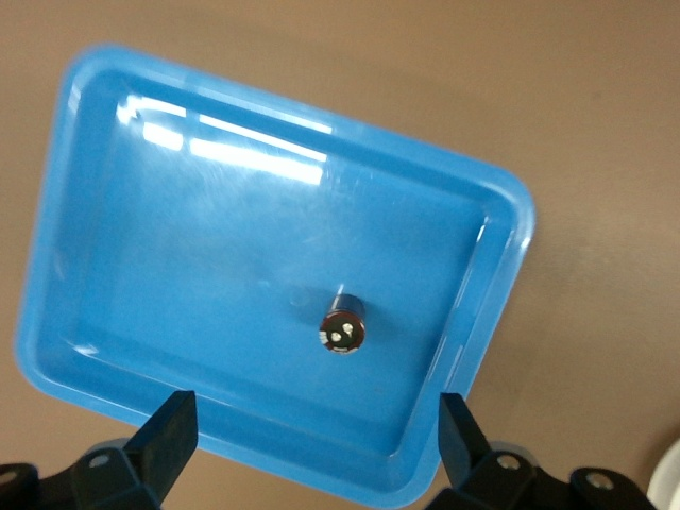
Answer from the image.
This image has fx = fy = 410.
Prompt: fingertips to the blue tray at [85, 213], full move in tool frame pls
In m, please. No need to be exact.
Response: The gripper should go 0.18m to the left, 0.08m up and 0.15m forward.

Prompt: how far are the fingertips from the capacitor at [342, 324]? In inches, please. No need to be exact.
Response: Looks like 4in.

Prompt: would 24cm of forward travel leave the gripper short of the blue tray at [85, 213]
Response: No

